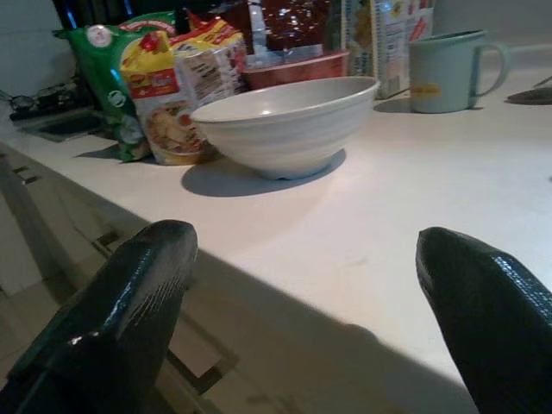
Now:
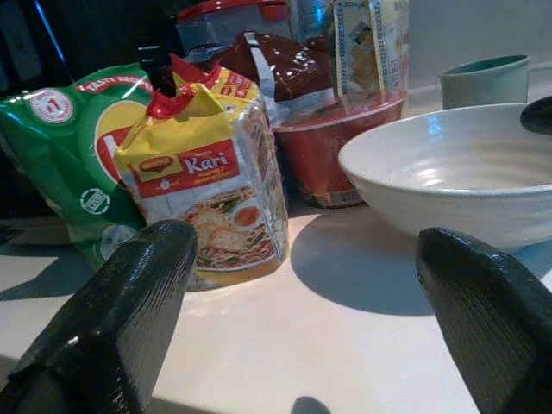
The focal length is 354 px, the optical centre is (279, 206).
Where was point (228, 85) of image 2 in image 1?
[214, 34]
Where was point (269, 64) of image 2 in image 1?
[264, 19]
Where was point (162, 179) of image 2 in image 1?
[141, 88]
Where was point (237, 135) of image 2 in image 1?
[178, 67]
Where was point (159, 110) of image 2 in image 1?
[148, 46]
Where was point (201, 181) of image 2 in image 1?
[159, 92]
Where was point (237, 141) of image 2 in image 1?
[178, 71]
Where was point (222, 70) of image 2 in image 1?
[219, 21]
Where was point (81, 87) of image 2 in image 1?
[123, 26]
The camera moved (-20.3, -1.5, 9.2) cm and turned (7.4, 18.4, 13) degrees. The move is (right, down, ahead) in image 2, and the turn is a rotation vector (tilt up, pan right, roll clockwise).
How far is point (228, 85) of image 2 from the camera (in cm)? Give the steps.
Match in image 1: (214, 34)
Lens distortion: small
With the camera's turn undone = (214, 34) rotated by (-7.4, -18.4, -13) degrees = (55, 102)
Parallax in x = 55 - 228 = -173 px
Pixels from centre = 55 - 279 = -224 px
Depth = (focal length · move right - pixels from centre · move ahead) / parallax = (354 · (-20.3) - (-224) · 9.2) / (-173) = (-7186.2 - (-2060.8)) / (-173) = -5125.4 / (-173) = 29.6 cm
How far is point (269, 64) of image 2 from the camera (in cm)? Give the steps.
Match in image 1: (264, 19)
Lens distortion: small
With the camera's turn undone = (264, 19) rotated by (-7.4, -18.4, -13) degrees = (110, 82)
Parallax in x = 110 - 269 = -159 px
Pixels from centre = 110 - 279 = -169 px
Depth = (focal length · move right - pixels from centre · move ahead) / parallax = (354 · (-20.3) - (-169) · 9.2) / (-159) = (-7186.2 - (-1554.8)) / (-159) = -5631.4 / (-159) = 35.4 cm
